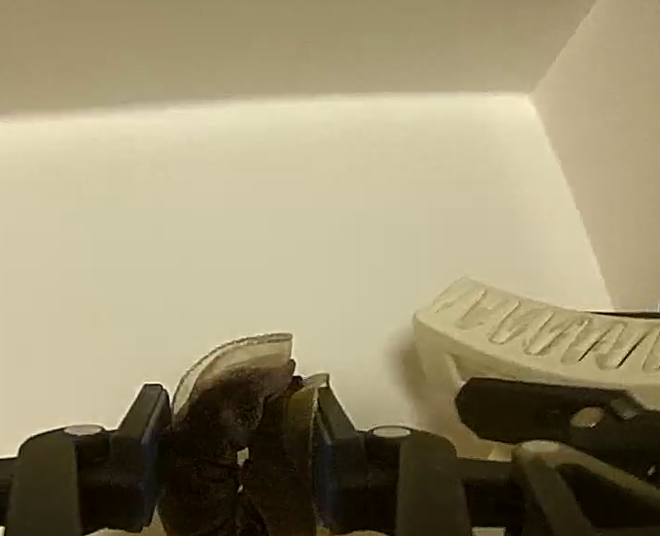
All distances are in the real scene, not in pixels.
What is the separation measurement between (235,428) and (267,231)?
5.53 inches

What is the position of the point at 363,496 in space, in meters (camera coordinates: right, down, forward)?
(0.006, 0.036, 0.104)

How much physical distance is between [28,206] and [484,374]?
17.8cm

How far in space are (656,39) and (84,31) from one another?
0.739 ft

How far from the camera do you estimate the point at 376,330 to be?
263mm

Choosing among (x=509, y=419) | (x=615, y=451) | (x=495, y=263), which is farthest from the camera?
(x=495, y=263)

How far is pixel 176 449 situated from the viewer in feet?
0.430

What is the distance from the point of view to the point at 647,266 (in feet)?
0.898

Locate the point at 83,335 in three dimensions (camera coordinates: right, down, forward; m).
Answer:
(-0.087, 0.025, 0.231)

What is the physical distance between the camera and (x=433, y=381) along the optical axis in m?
0.201

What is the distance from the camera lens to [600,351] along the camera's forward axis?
6.26 inches

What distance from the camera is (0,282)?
0.755 ft

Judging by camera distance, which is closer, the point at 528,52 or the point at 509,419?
the point at 509,419

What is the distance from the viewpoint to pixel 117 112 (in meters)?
0.272

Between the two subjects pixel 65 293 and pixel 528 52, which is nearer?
pixel 65 293

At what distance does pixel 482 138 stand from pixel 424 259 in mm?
77

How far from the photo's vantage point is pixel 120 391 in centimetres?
22.7

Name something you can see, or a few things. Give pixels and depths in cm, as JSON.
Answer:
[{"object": "dark velvet scrunchie", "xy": [230, 483], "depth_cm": 13.3}, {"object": "box", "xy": [162, 38], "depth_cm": 24.0}]
